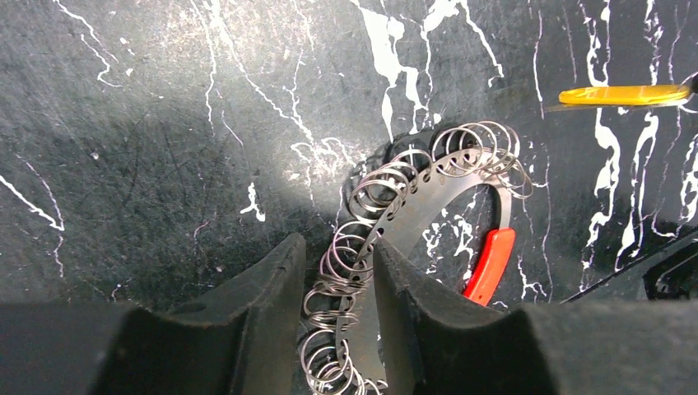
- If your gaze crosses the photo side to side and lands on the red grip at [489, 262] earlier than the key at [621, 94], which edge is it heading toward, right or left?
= right
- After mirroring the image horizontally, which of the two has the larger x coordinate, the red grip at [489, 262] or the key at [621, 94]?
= the red grip
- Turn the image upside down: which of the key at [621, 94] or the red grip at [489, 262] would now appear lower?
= the key
